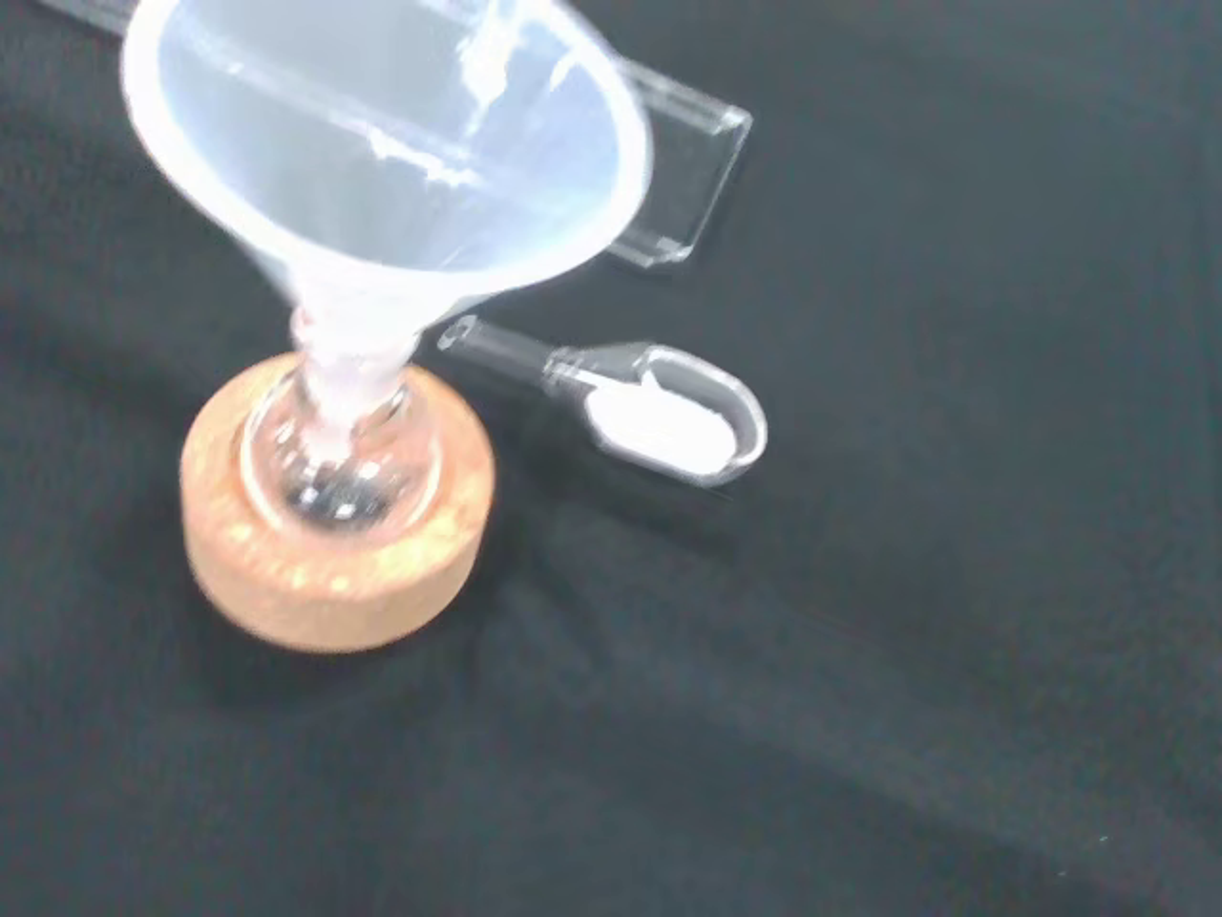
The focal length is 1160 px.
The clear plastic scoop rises 3cm from the work surface.
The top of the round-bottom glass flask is 8cm above the work surface.
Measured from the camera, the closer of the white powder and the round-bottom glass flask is the round-bottom glass flask.
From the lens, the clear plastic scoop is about 37cm away.
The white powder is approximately 2cm in width.
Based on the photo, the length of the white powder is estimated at 5cm.
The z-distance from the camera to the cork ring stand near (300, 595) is 29cm.
